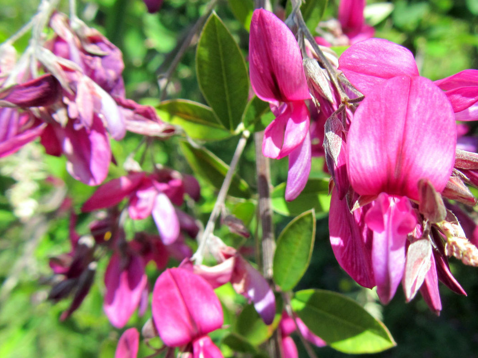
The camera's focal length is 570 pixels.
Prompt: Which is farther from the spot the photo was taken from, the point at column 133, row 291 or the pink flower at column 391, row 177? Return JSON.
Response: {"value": "point at column 133, row 291"}

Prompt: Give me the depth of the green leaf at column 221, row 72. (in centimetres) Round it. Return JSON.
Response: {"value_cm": 5}

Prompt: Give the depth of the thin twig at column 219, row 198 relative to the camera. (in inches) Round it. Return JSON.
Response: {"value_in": 2}

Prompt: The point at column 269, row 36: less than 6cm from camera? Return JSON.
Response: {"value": true}

